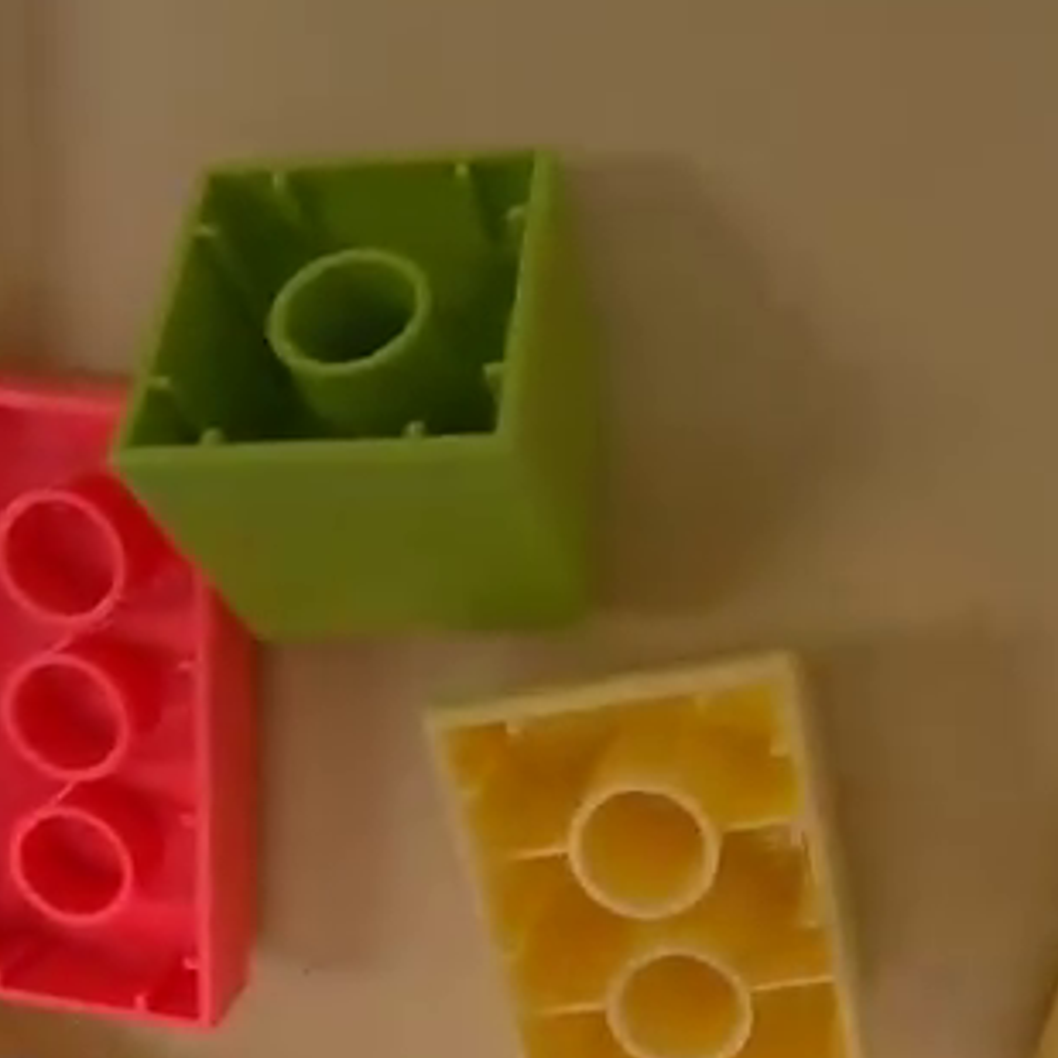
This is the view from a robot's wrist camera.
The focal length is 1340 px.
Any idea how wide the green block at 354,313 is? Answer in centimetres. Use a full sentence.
The green block at 354,313 measures 4.0 centimetres across.

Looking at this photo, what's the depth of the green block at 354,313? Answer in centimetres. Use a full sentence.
The distance from the camera to the green block at 354,313 is 11.6 centimetres.

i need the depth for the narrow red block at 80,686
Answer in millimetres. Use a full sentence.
From the viewpoint of this photo, the narrow red block at 80,686 is 138 millimetres away.

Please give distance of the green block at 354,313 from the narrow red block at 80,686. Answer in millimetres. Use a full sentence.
As the crow flies, the green block at 354,313 to the narrow red block at 80,686 is 52 millimetres.

